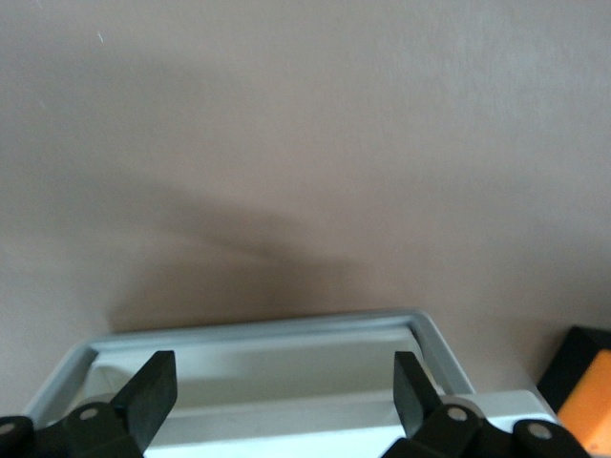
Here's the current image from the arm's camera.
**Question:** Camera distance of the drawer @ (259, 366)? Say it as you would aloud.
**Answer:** Two hundred ninety-six millimetres

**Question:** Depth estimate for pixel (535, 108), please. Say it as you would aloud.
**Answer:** Two hundred forty-two millimetres

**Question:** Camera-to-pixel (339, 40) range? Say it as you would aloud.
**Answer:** Two hundred twenty-three millimetres

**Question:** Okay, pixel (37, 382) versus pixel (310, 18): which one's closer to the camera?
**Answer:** Pixel (310, 18)

